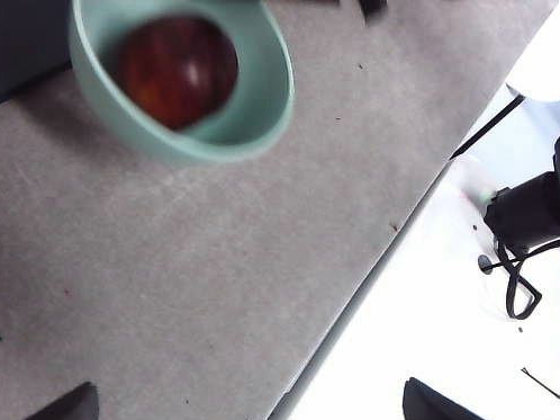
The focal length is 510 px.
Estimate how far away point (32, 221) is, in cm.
29.9
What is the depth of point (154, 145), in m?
0.26
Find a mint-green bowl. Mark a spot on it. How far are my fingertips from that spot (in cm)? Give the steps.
Where the fingertips would meet: at (256, 393), depth ≈ 12.3 cm
Mint-green bowl: at (247, 126), depth ≈ 30.5 cm
Ahead = object depth - fingertip depth = 30.5 - 12.3 = 18.2 cm
Right of the fingertips ≈ -0.4 cm
Down from the fingertips ≈ -11.6 cm
Distance = √(ahead² + right² + down²) = √(18.2² + (-0.4)² + (-11.6)²) = 21.6 cm
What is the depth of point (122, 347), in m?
0.30
